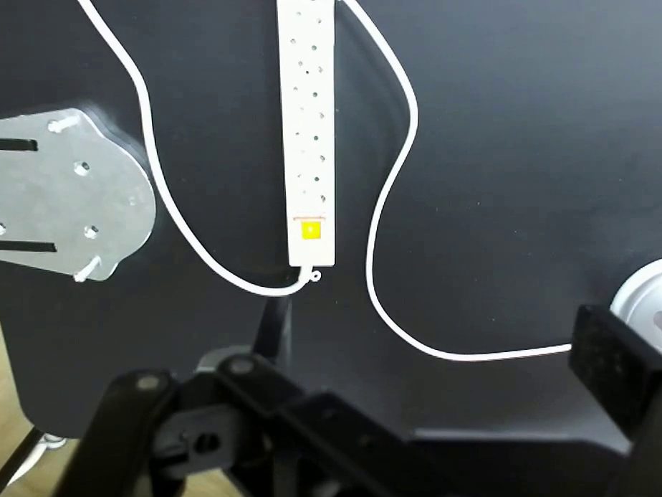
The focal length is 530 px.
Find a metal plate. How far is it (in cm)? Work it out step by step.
Pixel: (44, 205)
Edges: (6, 119), (25, 265)
Size in pixels = sqrt((25 - 6)^2 + (265 - 119)^2) = 147 px
True size ≈ 15.8 cm
Depth = focal length * true size / size in pixels = 530 * 15.8 / 147 = 57.0 cm
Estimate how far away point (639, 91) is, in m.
0.528
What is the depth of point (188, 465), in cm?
11.4
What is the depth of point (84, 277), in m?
0.579
